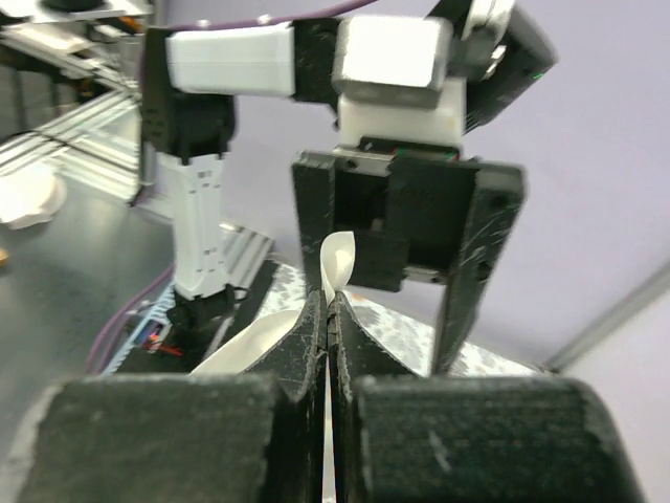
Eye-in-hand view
### The spot at [628, 351] or the spot at [172, 183], farther from camera? Answer in JSON.
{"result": "spot at [628, 351]"}

### Estimate how far the spot at [276, 254] lies from the spot at [344, 357] in the physical scene. (in inches) Answer in JSON.
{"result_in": 33.8}

### Which of the spot at [69, 84] and the spot at [565, 26] is at the greater distance from the camera? Answer in JSON.
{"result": "spot at [69, 84]"}

### Depth of the spot at [344, 357] from the viewer in inches? Answer in JSON.
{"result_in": 3.4}

### Let me know the depth of the spot at [276, 254]. (in inches) Answer in JSON.
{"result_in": 36.8}

### The spot at [47, 62] — depth in inches? Answer in JSON.
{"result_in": 46.0}

### Estimate the distance that separates the spot at [172, 183] and the spot at [628, 351]. (in inches) Answer in JSON.
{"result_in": 34.7}

### how far apart the spot at [47, 62] and the spot at [69, 84]
(in inches) Answer in JSON.
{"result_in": 2.8}

